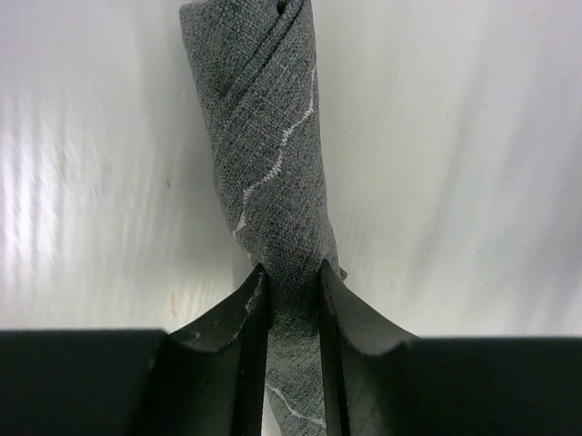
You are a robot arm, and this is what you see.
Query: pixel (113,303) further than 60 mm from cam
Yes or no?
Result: yes
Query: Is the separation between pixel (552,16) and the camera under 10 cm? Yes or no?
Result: no
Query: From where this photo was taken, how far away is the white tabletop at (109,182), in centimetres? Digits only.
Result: 13.7
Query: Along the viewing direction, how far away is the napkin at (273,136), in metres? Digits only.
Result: 0.118
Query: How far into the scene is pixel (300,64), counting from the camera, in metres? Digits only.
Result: 0.114
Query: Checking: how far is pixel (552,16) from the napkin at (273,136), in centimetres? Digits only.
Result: 20.1
